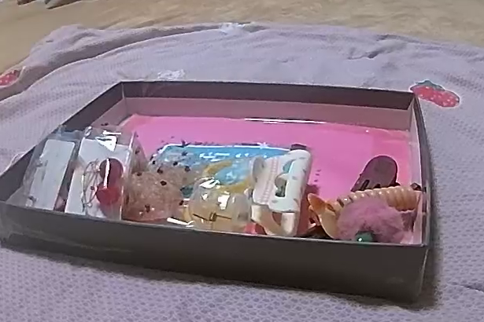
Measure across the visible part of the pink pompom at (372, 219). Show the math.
Real size ≈ 4.0 cm
Edges: (338, 217), (407, 222)
Size in the image = sqrt((407 - 338)^2 + (222 - 217)^2) = 69 px
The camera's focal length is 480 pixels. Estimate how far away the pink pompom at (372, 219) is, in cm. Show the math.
Depth = focal length * real size / size in the image = 480 * 4.0 / 69 = 27.8 cm
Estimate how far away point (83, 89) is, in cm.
53.9
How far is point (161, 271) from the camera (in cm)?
29.1
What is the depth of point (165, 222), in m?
0.318
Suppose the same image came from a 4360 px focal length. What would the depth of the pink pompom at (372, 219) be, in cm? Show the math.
Depth = focal length * real size / size in the image = 4360 * 4.0 / 69 = 252.8 cm
